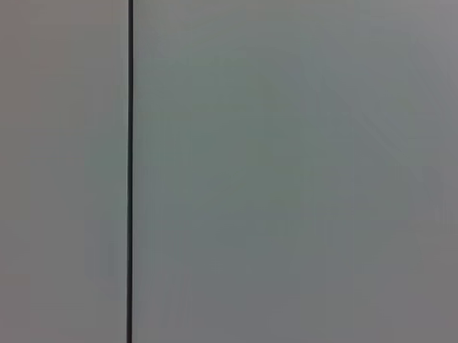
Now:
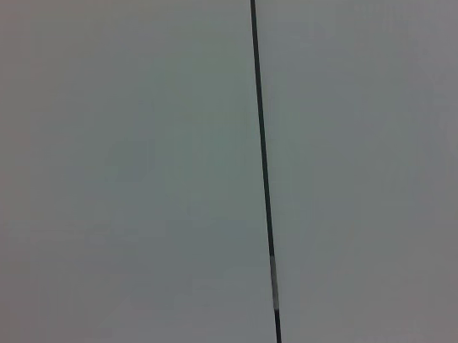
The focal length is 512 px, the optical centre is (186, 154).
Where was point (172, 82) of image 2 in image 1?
[23, 228]
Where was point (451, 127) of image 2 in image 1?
[330, 299]
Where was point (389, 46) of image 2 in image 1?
[266, 205]
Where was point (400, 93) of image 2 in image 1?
[277, 257]
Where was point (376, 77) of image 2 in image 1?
[252, 237]
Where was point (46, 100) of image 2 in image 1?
out of view
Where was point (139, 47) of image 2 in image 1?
out of view
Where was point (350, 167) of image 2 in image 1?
[221, 340]
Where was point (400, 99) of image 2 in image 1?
[276, 263]
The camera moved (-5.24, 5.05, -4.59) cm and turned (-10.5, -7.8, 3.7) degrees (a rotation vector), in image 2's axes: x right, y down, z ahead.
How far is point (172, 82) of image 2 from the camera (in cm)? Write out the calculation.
Match in image 1: (23, 228)
Lens distortion: small
With the camera's turn undone = (23, 228) rotated by (10.5, 7.8, -3.7) degrees = (100, 140)
Disparity in x = 100 − 172 = -72 px
Pixels from centre = 100 − 186 = -86 px
Depth = (focal length × move right − pixels from centre × move ahead) / disparity = (512 × (-5.24) − (-86) × (-4.59)) / (-72) = (-2682.88 − 394.74) / (-72) = -3077.62 / (-72) = 42.7 cm
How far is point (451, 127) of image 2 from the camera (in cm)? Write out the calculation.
Match in image 1: (330, 299)
Lens distortion: small
With the camera's turn undone = (330, 299) rotated by (10.5, 7.8, -3.7) degrees = (409, 194)
Disparity in y = 194 − 127 = 67 px
Pixels from centre = 194 − 154 = 40 px
Depth = (focal length × move down − pixels from centre × move ahead) / disparity = (512 × 5.05 − 40 × (-4.59)) / 67 = (2585.6 − (-183.6)) / 67 = 2769.2 / 67 = 41.3 cm
